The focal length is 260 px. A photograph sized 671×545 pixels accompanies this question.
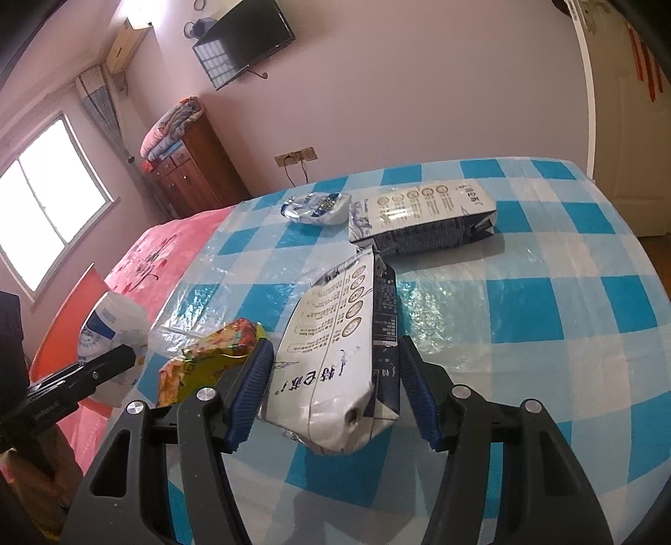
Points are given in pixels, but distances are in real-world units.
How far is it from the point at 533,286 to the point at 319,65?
144.6cm

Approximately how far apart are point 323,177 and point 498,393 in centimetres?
171.0

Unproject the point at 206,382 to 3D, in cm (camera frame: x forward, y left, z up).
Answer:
(16.3, 9.8, -7.7)

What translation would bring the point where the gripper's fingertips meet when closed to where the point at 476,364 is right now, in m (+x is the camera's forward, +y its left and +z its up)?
(0.009, -0.085, -0.018)

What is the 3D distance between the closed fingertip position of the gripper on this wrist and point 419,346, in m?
0.06

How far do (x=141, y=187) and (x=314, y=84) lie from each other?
83.58 inches

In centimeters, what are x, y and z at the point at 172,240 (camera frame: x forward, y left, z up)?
(85.8, 64.5, 14.5)

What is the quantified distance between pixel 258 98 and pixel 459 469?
1825mm

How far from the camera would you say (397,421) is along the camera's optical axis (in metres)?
0.13

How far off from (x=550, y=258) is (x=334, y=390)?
0.676 ft

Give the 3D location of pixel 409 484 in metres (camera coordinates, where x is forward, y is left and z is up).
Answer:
(0.104, -0.039, -0.112)

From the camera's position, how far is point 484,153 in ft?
3.46

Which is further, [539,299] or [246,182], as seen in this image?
[246,182]

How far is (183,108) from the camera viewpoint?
1339mm

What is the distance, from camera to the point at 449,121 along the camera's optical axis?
101.7 cm

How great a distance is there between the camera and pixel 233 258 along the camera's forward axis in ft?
1.07

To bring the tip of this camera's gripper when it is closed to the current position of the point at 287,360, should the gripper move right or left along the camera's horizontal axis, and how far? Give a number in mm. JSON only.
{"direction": "left", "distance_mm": 24}

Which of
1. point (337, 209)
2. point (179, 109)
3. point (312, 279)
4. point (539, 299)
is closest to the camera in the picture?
point (539, 299)

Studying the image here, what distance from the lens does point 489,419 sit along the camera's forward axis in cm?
6.0

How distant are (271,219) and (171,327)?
0.21 metres

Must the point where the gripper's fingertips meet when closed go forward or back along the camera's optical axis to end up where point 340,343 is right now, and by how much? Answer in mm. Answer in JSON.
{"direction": "back", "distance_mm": 29}

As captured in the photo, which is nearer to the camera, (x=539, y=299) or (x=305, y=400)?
(x=305, y=400)

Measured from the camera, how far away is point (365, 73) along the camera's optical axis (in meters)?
0.99

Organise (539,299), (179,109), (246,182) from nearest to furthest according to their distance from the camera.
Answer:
(539,299)
(179,109)
(246,182)

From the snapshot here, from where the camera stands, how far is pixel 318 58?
99.3cm

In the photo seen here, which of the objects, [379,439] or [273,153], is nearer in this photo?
[379,439]

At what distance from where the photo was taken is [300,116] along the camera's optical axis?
133.6 cm
